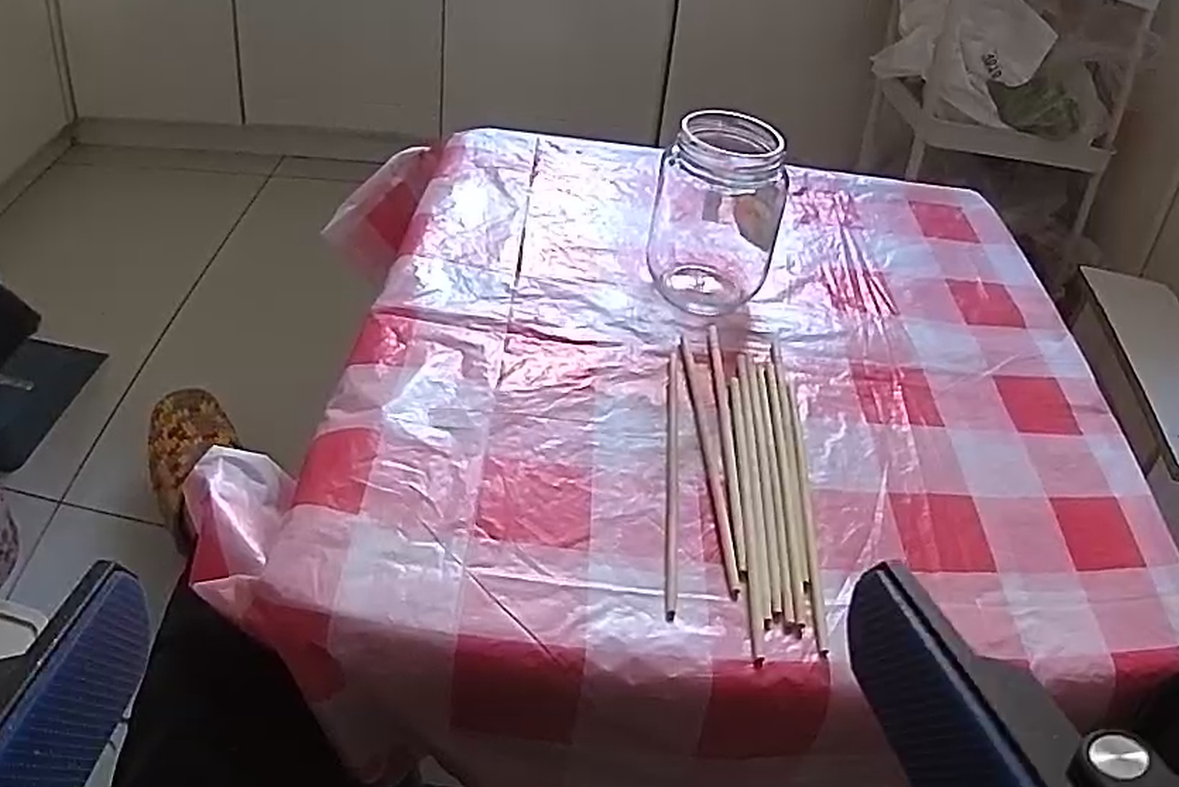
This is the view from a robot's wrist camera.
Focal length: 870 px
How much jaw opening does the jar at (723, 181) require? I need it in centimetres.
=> I'd say 8.2cm.
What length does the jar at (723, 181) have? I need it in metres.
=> I'd say 0.135m.
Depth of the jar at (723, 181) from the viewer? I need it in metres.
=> Somewhere near 0.506m.
